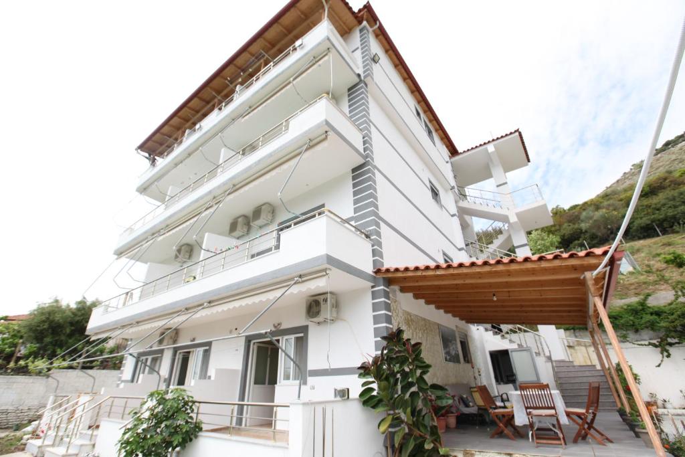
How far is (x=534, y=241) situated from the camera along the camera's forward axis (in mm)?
27922

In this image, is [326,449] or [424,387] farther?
[424,387]

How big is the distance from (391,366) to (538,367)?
9421 mm

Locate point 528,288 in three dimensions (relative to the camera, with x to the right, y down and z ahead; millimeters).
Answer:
(4350, 1411, 6879)

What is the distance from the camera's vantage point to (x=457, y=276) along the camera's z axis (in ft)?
21.4

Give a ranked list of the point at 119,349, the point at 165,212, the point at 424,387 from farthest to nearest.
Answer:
the point at 119,349
the point at 165,212
the point at 424,387

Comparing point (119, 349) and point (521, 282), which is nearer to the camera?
point (521, 282)

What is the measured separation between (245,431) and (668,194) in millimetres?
36260

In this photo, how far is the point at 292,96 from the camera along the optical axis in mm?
11125

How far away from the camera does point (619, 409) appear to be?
7742 mm

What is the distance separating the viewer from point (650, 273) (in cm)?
1712

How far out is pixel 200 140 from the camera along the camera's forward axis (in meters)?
13.4

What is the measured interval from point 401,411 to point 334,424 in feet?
4.58

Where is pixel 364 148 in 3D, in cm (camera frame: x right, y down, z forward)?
(68, -252, 921)

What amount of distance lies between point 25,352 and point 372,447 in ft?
78.5

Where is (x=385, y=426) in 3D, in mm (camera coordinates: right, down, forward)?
(776, 3560, 5277)

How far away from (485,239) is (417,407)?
1517 centimetres

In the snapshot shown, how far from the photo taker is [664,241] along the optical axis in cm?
2262

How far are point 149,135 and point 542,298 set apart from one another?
20.1m

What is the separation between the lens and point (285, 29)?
12047mm

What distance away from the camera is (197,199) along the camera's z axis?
36.5 ft

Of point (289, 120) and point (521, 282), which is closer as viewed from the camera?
point (521, 282)

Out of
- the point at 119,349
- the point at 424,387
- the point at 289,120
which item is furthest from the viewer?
the point at 119,349
